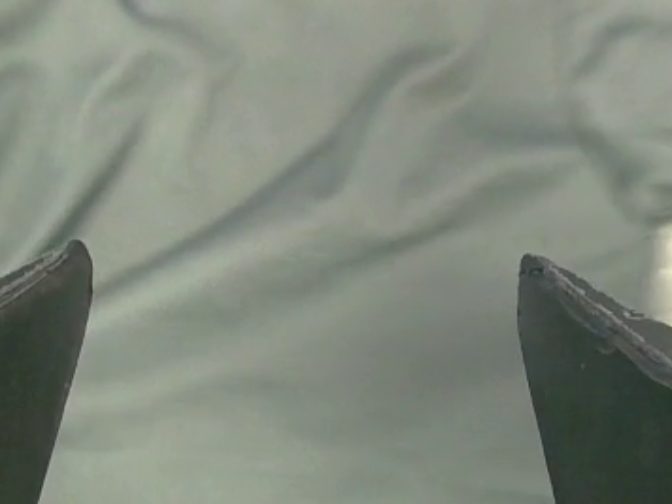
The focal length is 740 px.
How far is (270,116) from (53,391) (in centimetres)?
21.1

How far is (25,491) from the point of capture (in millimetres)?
123

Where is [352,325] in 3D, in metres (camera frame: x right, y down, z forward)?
(0.007, 0.031, 0.321)

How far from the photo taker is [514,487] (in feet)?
1.056

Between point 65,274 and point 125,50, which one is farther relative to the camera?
point 125,50

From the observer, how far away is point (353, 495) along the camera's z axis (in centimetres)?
31.7

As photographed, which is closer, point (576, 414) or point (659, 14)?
point (576, 414)

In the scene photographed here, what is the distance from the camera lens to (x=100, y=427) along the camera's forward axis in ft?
1.020

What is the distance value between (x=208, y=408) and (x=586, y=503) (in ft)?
0.733

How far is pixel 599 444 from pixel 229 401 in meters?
0.228

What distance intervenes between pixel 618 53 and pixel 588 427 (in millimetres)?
275

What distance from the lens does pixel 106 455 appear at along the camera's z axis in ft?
1.018

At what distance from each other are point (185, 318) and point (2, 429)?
20.4 cm

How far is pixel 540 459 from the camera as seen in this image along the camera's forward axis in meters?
0.324

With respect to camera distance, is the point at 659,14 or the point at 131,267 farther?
the point at 659,14

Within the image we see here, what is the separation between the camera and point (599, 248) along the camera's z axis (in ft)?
1.089

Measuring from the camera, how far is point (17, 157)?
1.035ft

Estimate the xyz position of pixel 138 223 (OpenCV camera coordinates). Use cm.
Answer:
(-8.5, -1.3, 31.8)

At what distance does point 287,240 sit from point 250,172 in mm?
34

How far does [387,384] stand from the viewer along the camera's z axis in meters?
0.321

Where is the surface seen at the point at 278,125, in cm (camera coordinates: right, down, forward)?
(-2.6, -5.6, 32.5)

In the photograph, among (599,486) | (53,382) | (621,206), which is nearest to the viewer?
(599,486)

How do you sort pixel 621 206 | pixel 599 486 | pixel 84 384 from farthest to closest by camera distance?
1. pixel 621 206
2. pixel 84 384
3. pixel 599 486
